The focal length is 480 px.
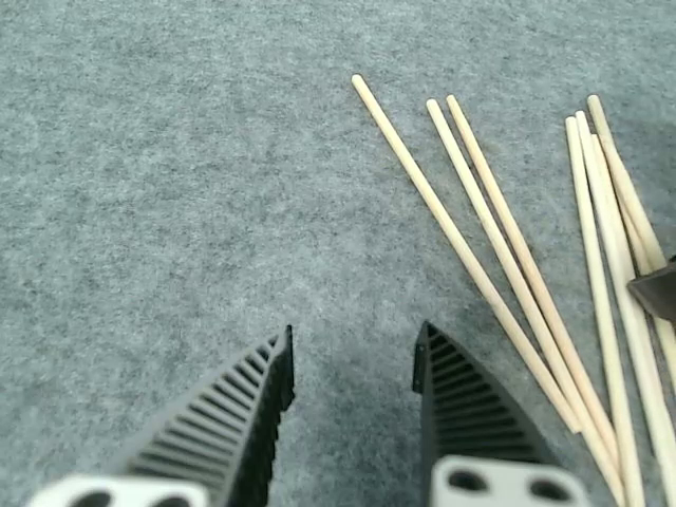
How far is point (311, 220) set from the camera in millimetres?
213

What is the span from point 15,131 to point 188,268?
0.12m

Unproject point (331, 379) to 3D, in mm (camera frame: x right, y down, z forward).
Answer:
(-2, 48, 180)

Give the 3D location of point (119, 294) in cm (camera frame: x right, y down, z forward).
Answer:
(-8.6, 1.6, 19.0)

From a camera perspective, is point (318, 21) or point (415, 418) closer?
point (415, 418)

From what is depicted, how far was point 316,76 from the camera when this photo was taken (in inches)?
10.16

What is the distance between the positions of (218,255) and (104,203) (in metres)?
0.06

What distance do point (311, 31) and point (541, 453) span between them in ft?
0.85

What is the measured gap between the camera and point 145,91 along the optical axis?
0.801ft

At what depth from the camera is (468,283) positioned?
20.4cm

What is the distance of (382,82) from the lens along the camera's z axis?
10.21 inches

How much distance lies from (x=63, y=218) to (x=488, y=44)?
245mm

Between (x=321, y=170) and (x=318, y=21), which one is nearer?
(x=321, y=170)

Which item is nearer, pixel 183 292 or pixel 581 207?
pixel 183 292

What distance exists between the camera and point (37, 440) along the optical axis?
0.536 ft

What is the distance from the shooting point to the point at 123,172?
8.61 inches

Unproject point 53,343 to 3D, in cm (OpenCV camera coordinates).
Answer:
(-10.6, 3.4, 18.0)

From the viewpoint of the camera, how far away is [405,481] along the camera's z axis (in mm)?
166

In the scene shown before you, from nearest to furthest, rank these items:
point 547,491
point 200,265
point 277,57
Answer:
point 547,491 < point 200,265 < point 277,57

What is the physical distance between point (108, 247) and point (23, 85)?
0.11 metres

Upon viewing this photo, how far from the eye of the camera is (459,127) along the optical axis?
245 millimetres

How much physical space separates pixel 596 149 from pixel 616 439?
0.14 metres

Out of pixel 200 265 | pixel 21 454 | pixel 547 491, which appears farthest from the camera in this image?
pixel 200 265
